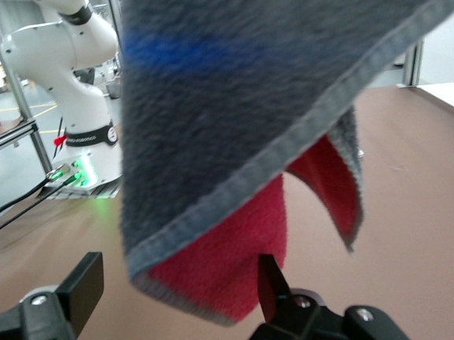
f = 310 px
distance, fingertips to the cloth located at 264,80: 11.8 centimetres
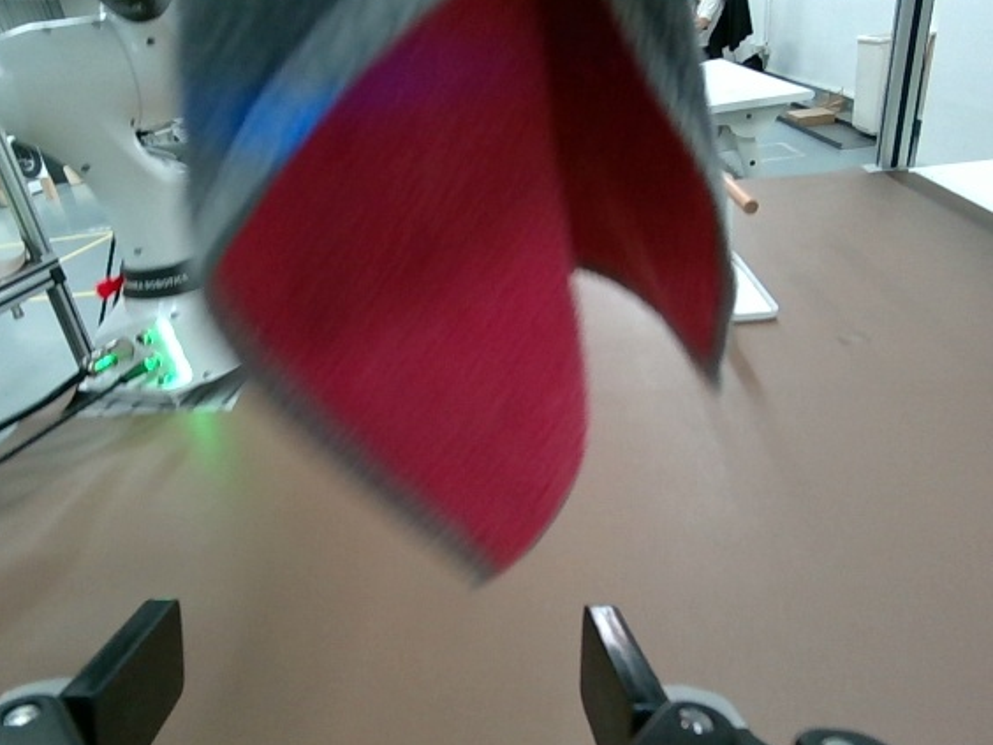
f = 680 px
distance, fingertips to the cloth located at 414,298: 7.8 centimetres
